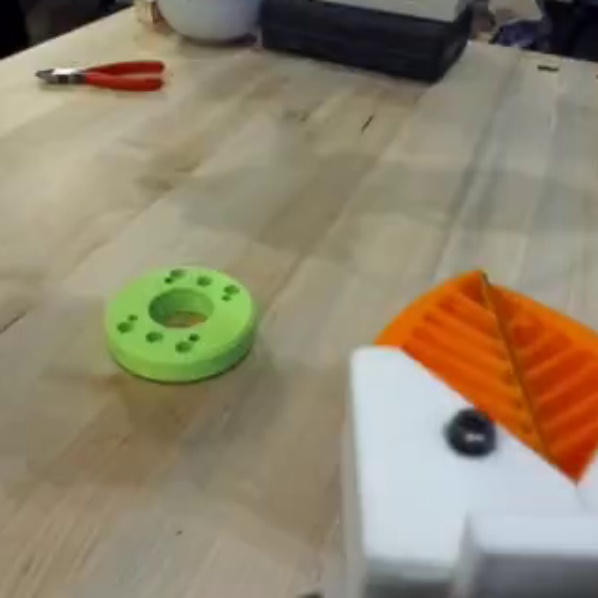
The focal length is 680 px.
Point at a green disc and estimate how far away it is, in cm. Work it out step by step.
Location: (181, 317)
Edge pixels: (105, 324), (256, 324)
Span in the image = 256 - 105 = 151 px
Physical span ≈ 8.6 cm
Distance = focal length * physical span / span in the image = 680 * 8.6 / 151 = 38.7 cm
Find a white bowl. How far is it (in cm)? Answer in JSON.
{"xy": [209, 17], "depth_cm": 81.2}
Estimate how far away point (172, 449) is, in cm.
34.6
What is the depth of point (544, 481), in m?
0.10
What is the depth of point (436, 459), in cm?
10.3
